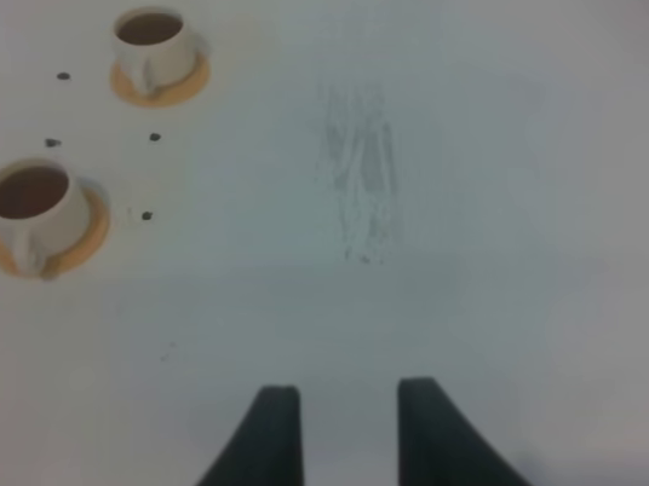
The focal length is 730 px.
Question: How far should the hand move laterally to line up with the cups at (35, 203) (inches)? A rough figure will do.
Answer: left: 6 in

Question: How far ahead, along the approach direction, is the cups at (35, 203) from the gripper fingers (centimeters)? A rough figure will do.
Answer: 26 cm

